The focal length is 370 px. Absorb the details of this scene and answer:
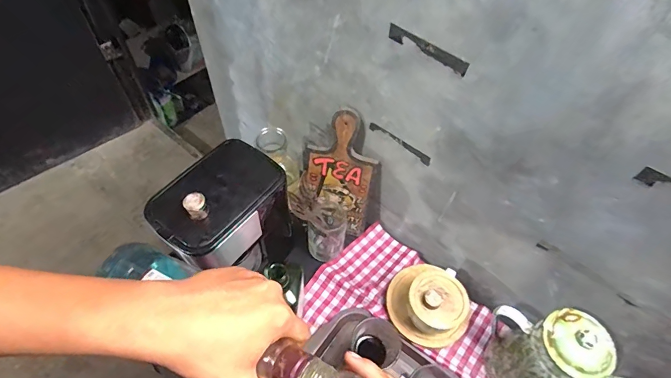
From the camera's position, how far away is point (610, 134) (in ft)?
1.325

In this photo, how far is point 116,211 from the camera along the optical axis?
5.904ft

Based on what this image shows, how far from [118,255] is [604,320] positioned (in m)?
0.678

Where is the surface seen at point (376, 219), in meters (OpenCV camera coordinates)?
(0.092, 0.069, 0.828)

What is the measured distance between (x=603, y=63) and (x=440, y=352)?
21.29 inches

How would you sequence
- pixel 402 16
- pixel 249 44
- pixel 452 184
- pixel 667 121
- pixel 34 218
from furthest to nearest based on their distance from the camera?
pixel 34 218 → pixel 249 44 → pixel 452 184 → pixel 402 16 → pixel 667 121

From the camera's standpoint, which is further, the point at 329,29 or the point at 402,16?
the point at 329,29

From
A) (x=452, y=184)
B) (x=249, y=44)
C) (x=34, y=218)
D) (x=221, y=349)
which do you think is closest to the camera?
(x=221, y=349)

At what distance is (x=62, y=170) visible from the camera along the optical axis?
1.828 m

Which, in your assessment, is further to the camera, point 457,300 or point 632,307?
point 457,300

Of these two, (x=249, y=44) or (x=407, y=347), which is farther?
(x=249, y=44)

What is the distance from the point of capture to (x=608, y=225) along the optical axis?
0.474 meters

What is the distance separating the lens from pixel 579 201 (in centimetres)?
48.3

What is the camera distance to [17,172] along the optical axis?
174.7 cm

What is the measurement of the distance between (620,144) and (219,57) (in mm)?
797

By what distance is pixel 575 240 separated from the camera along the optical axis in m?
0.523

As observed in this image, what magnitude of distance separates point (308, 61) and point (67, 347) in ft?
1.839

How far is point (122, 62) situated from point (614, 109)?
203.8 cm

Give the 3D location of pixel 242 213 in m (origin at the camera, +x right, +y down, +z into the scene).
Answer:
(-0.140, 0.037, 0.563)

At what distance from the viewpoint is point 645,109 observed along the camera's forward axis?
365mm

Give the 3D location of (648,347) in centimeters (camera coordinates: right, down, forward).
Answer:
(46.2, 23.3, 54.7)

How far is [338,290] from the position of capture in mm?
746

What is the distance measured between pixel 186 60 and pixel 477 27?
2.402 metres
